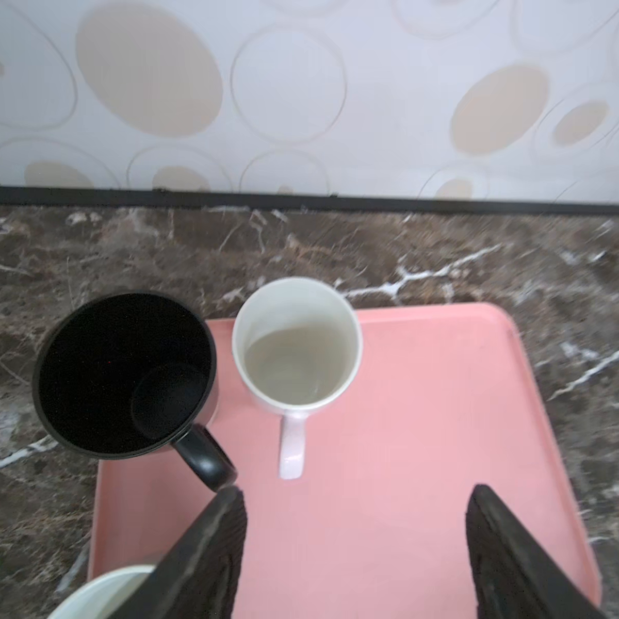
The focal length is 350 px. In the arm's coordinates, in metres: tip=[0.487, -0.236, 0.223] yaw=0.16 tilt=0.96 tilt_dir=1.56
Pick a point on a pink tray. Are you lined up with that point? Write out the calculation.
Pink tray: at (398, 428)
Going straight down, the gripper lands at: (291, 501)
Gap right in the picture ≈ 0.092 m
Gap up in the picture ≈ 0.054 m
Picture right, in the arm's axes = (cos(yaw), sin(yaw)) = (cos(0.16), sin(0.16)) = (0.987, 0.159)
Picture up, in the arm's axes = (-sin(yaw), cos(yaw)) = (-0.159, 0.987)
Move = gap right × picture right + gap up × picture up = 0.092 × (0.987, 0.159) + 0.054 × (-0.159, 0.987) = (0.082, 0.068) m
New position = tip + move = (0.487, -0.236) + (0.082, 0.068) = (0.569, -0.168) m
Length of the move = √(0.082² + 0.068²) = 0.107 m
Lined up (within 0.02 m)? 0.107 ≥ 0.02, so no
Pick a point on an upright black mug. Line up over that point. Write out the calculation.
Upright black mug: at (126, 375)
Going straight down, the gripper lands at: (291, 501)
Gap right in the picture ≈ -0.128 m
Gap up in the picture ≈ 0.076 m
Picture right, in the arm's axes = (cos(yaw), sin(yaw)) = (cos(0.16), sin(0.16)) = (0.987, 0.159)
Picture up, in the arm's axes = (-sin(yaw), cos(yaw)) = (-0.159, 0.987)
Move = gap right × picture right + gap up × picture up = -0.128 × (0.987, 0.159) + 0.076 × (-0.159, 0.987) = (-0.138, 0.055) m
New position = tip + move = (0.487, -0.236) + (-0.138, 0.055) = (0.349, -0.181) m
Length of the move = √((-0.138)² + 0.055²) = 0.149 m
Lined up before moving (within 0.02 m)? 0.149 ≥ 0.02, so no
